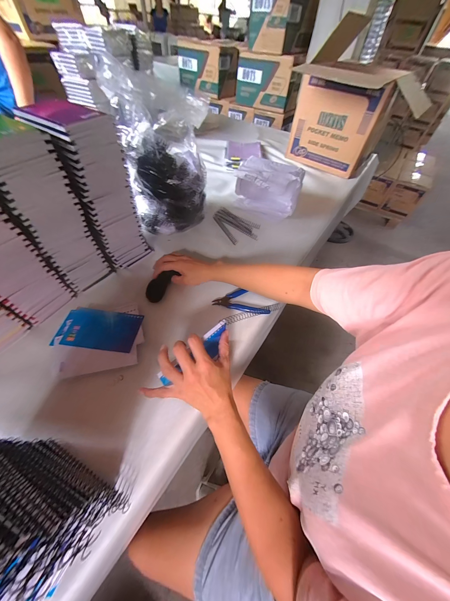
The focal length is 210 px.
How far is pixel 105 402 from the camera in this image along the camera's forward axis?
0.348 m

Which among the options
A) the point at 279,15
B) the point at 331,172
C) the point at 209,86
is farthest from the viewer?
the point at 209,86

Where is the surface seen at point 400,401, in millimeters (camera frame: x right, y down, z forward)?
(159, 92, 194)

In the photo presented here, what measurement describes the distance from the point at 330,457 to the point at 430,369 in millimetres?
126

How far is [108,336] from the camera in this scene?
39.5 cm

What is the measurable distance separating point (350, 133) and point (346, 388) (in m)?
0.913

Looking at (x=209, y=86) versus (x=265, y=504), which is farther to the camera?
(x=209, y=86)

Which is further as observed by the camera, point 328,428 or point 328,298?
point 328,298

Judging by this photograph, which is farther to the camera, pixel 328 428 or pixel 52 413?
pixel 52 413

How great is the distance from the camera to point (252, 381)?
0.571 m

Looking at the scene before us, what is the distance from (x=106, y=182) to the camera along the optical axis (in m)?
0.384

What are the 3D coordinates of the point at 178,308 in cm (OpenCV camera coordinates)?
(-10.1, 1.8, 46.3)

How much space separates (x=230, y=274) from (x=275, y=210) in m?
0.374

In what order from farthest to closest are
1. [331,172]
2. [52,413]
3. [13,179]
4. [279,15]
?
[279,15] > [331,172] > [52,413] > [13,179]

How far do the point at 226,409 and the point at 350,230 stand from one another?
2.079 metres

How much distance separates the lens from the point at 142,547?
411 millimetres

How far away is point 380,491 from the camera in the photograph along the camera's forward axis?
0.163 m

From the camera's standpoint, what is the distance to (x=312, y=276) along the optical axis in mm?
369

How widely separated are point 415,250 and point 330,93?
70.27 inches

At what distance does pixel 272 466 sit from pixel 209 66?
2306 mm

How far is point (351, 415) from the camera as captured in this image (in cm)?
23.4

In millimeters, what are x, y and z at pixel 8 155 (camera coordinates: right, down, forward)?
(-284, -190, 282)

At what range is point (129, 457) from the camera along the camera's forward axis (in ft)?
0.994
